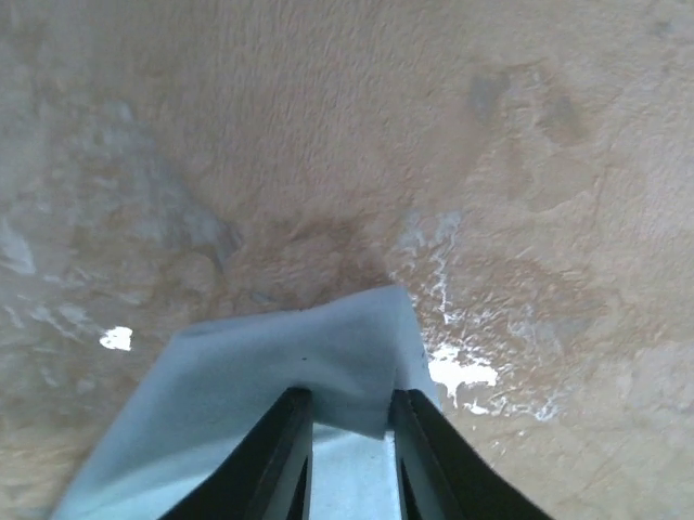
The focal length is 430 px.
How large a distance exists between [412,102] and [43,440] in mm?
105

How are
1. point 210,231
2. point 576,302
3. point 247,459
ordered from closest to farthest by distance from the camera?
point 247,459
point 210,231
point 576,302

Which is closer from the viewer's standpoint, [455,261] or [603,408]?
[455,261]

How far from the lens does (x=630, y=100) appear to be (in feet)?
0.311

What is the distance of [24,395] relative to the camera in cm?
8.6

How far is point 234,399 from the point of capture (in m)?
0.092

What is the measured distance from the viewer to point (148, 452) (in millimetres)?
92

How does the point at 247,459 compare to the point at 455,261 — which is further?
the point at 455,261

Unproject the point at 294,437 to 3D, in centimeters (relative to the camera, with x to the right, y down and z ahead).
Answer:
(-1.0, 3.2, 7.6)

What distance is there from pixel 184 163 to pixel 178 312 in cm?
3.1

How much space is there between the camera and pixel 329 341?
0.304ft

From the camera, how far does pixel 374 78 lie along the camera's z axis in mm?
83

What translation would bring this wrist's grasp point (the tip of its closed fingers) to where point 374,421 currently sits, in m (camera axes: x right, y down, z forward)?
(0.005, 0.003, 0.001)

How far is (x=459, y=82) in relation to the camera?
3.40 inches

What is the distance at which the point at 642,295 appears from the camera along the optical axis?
0.111 m

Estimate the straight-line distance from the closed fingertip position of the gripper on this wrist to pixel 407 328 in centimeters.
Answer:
2.2

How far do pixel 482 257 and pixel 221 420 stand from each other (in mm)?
69

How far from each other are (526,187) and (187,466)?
0.100 metres

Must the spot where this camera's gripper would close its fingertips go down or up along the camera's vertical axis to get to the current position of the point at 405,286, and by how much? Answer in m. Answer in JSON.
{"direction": "up", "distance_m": 0.028}

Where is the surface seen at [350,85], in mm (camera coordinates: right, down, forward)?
(0, -34, 82)

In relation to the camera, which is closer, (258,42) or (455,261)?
(258,42)

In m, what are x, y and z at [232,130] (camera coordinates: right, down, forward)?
(-0.022, -0.025, 0.080)

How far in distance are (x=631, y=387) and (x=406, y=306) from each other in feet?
0.249

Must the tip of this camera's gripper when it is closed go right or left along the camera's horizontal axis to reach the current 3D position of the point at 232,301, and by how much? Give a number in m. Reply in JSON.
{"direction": "left", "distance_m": 0.026}

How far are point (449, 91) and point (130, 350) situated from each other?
8.5 centimetres

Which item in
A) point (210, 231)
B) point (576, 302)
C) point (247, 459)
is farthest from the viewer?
point (576, 302)

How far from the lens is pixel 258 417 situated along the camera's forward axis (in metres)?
0.093
